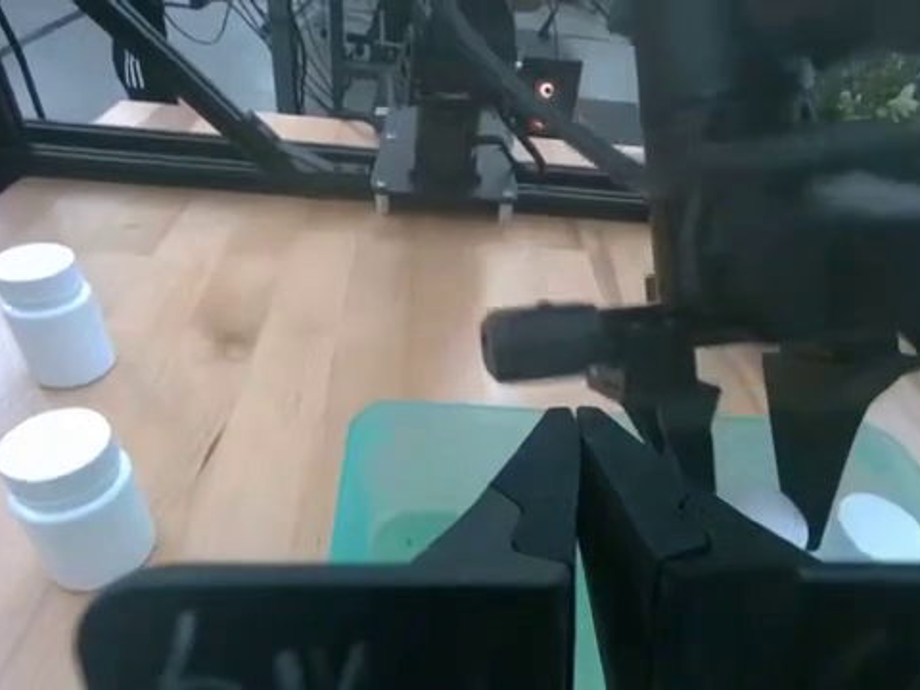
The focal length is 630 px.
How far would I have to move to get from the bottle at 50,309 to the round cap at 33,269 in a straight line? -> Approximately 2.1 centimeters.
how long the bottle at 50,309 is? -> Approximately 7.6 centimeters.
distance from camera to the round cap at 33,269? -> Approximately 30.4 centimeters.
